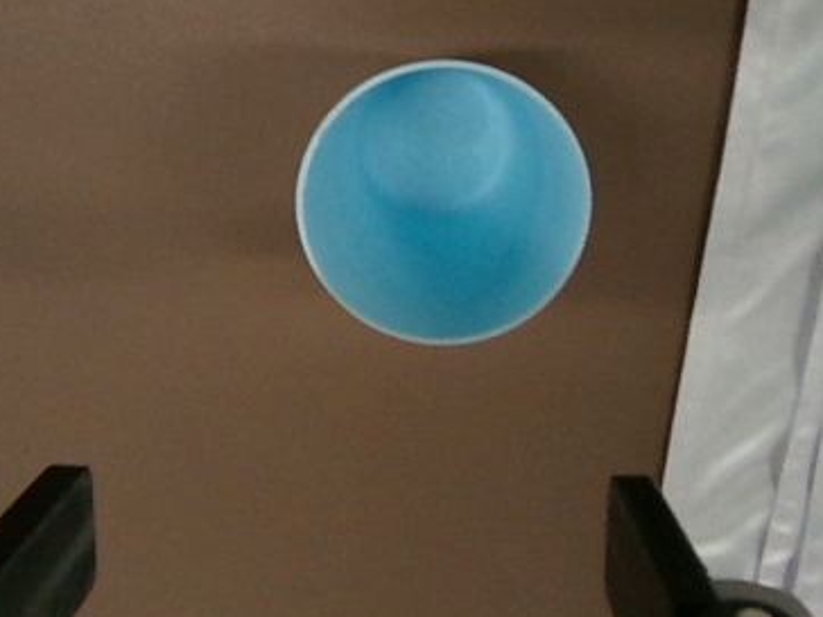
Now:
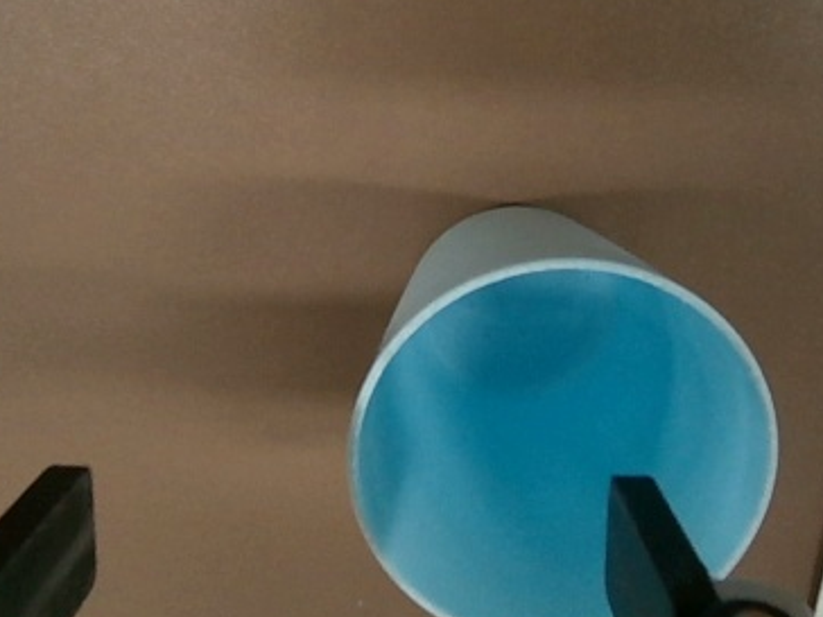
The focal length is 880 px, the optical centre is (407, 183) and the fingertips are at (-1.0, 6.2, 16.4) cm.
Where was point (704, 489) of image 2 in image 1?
[554, 235]
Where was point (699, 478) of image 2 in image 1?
[553, 231]
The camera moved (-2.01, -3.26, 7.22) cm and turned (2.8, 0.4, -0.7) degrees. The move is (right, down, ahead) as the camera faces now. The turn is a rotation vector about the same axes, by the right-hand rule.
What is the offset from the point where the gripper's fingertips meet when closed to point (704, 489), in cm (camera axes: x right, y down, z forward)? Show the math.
Same point in image 1: (554, 235)
Lens distortion: small
Without the rotation = (554, 235) rotated by (-2.8, -0.4, 0.7) degrees = (547, 280)
Parallax in y = 280 − 489 = -209 px
Pixels from centre = 280 − 183 = 97 px
Depth = (focal length × move down − pixels from centre × move ahead) ÷ parallax = (880 × (-3.26) − 97 × 7.22) ÷ (-209) = (-2868.8 − 700.34) ÷ (-209) = -3569.14 ÷ (-209) = 17.1 cm
Right of the camera = (x − centre x) × depth ÷ focal length = (704 − 407) × 17.1 ÷ 880 = 5.8 cm
Down from the camera = (y − centre y) × depth ÷ focal length = (489 − 183) × 17.1 ÷ 880 = 5.9 cm
From the fingertips = (right, down, depth) − fingertips = (5.8, 5.9, 17.1) − (-1.0, 6.2, 16.4) = (6.8, -0.3, 0.7) cm
Would closing now pinch that exact spot? no
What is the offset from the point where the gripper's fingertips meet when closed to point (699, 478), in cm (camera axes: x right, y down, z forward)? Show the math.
Same point in image 1: (553, 231)
Lens distortion: small
Without the rotation = (553, 231) rotated by (-2.8, -0.4, 0.7) degrees = (546, 276)
Parallax in y = 276 − 478 = -202 px
Pixels from centre = 276 − 183 = 93 px
Depth = (focal length × move down − pixels from centre × move ahead) ÷ parallax = (880 × (-3.26) − 93 × 7.22) ÷ (-202) = (-2868.8 − 671.46) ÷ (-202) = -3540.26 ÷ (-202) = 17.5 cm
Right of the camera = (x − centre x) × depth ÷ focal length = (699 − 407) × 17.5 ÷ 880 = 5.8 cm
Down from the camera = (y − centre y) × depth ÷ focal length = (478 − 183) × 17.5 ÷ 880 = 5.9 cm
From the fingertips = (right, down, depth) − fingertips = (5.8, 5.9, 17.5) − (-1.0, 6.2, 16.4) = (6.8, -0.3, 1.1) cm
Would closing now pinch that exact spot? no
